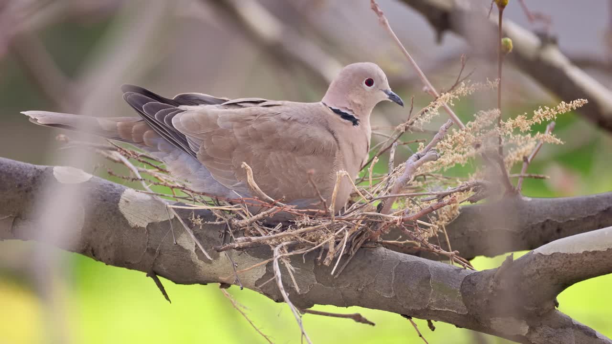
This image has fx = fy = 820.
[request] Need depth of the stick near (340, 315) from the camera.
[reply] approximately 645 mm
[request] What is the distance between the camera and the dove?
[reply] approximately 676 mm
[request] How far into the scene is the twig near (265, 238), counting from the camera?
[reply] approximately 585 mm
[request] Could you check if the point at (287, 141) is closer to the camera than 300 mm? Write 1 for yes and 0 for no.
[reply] 0
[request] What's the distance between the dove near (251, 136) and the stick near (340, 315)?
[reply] approximately 162 mm
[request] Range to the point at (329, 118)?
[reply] approximately 714 mm
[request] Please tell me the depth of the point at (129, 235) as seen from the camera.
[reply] approximately 622 mm
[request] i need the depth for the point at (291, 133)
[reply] approximately 681 mm
